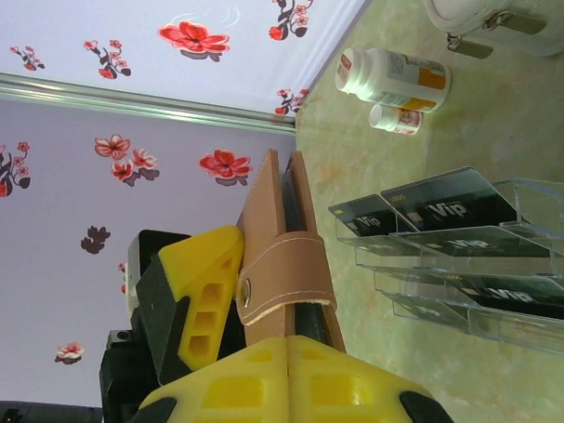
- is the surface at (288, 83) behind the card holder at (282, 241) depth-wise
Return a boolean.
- True
